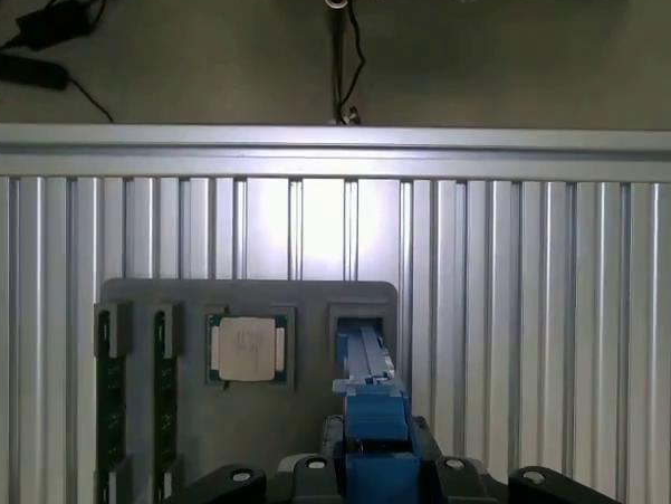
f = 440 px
Input: How far off is the small square silver chip at (x=248, y=348) from whoever took this picture?
(a) 289 mm
(b) 176 mm
Output: (a)
Input: Tell me how far into the scene the point at (x=528, y=198) sits, measured from the camera.
(a) 217 mm
(b) 316 mm
Output: (b)
Input: how far away is the point at (x=528, y=198) from the small square silver chip at (x=248, y=348)
(a) 765 mm
(b) 413 mm
(c) 223 mm
(d) 1416 mm
Output: (c)
Input: how far away is the point at (x=462, y=54) from the point at (x=223, y=352)
(a) 5863 mm
(b) 3375 mm
(c) 1943 mm
(d) 1119 mm
Output: (d)
